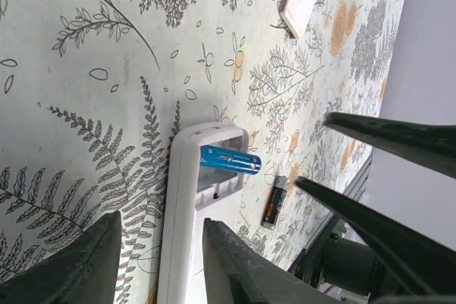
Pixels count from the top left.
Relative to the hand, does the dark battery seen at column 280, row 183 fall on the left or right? right
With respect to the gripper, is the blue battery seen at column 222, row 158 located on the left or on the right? right
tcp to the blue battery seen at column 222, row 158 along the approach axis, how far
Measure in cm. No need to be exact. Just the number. 4
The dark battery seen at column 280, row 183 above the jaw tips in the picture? yes
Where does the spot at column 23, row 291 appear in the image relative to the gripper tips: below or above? below
